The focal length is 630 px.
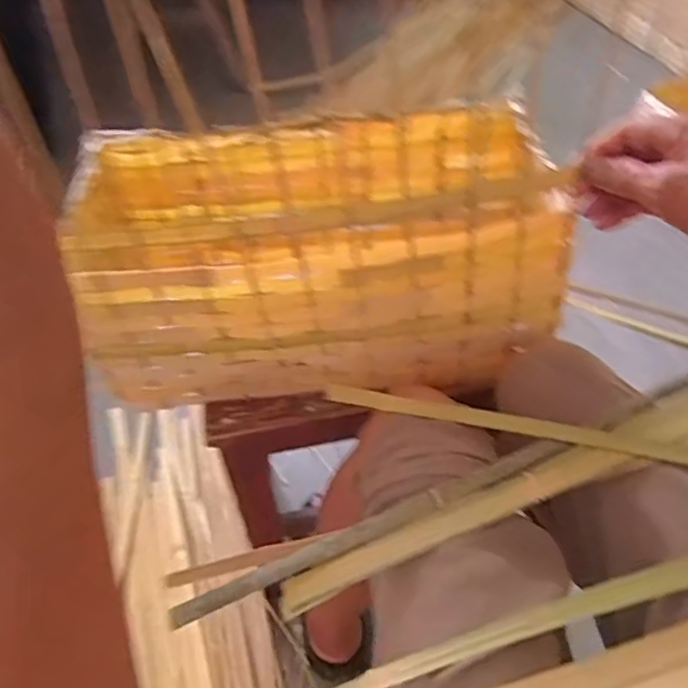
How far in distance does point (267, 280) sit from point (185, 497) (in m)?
0.593

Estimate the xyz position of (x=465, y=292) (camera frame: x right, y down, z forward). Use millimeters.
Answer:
(99, -42, 512)

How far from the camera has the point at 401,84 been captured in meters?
2.031

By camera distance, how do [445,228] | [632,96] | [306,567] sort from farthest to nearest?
1. [632,96]
2. [445,228]
3. [306,567]

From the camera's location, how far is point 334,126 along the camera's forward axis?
59.2 cm

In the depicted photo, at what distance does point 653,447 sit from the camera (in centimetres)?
44.2

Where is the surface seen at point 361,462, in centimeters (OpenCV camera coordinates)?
(1.5, 9.8, 52.1)

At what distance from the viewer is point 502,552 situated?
0.420 meters

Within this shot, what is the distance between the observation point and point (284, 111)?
1.950 meters

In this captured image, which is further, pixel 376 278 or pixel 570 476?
pixel 376 278

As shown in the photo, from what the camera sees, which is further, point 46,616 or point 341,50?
point 341,50

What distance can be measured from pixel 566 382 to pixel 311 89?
5.895ft

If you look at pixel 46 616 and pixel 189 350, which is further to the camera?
pixel 189 350

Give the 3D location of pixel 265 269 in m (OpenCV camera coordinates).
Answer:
(-0.058, -0.055, 0.465)

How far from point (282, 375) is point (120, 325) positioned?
14.7 centimetres

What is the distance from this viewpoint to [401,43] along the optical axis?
2012 millimetres

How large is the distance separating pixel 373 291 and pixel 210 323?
0.446ft

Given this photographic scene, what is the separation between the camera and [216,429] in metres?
0.609

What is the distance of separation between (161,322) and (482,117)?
0.360 metres

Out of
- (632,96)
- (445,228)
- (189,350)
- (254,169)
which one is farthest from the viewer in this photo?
(632,96)

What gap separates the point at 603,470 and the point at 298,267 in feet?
0.850

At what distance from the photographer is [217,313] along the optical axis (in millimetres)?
504

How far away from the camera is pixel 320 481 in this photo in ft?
3.266
